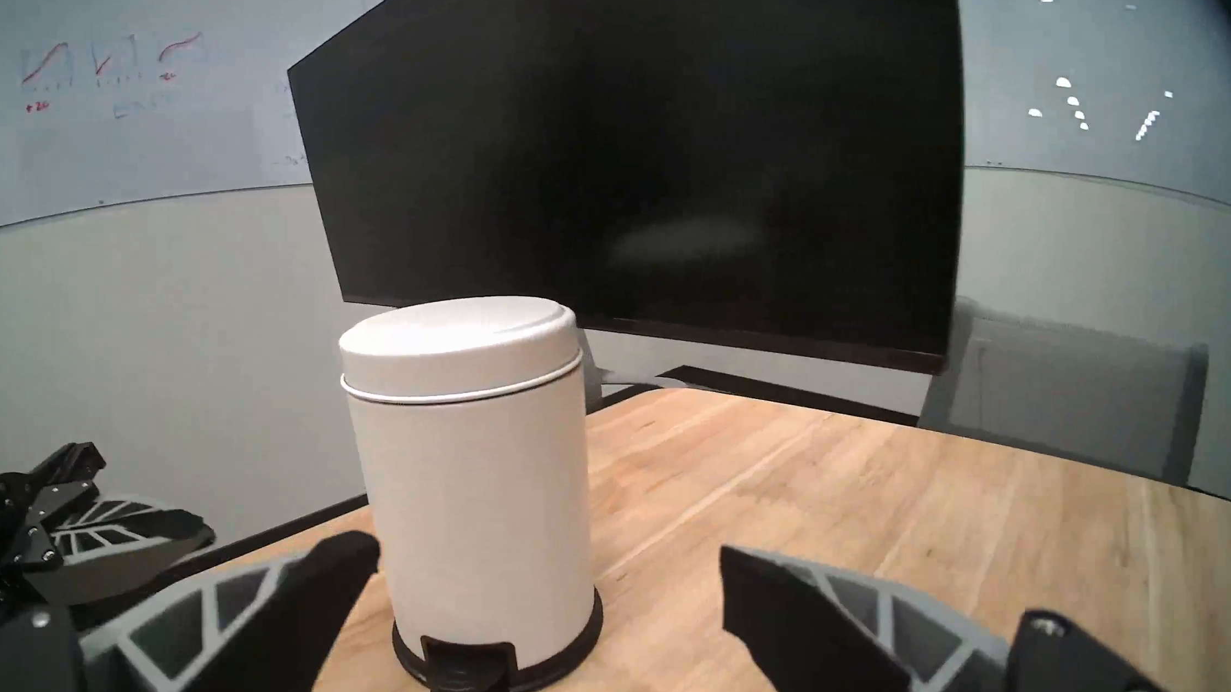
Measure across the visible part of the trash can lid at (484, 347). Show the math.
Real size ≈ 14.9 cm
Edges: (342, 361), (578, 338)
Size in the image = √((578 - 342)² + (361 - 338)²) = 237 px
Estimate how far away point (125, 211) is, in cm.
133.6
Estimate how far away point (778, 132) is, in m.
0.326
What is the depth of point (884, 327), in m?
0.328
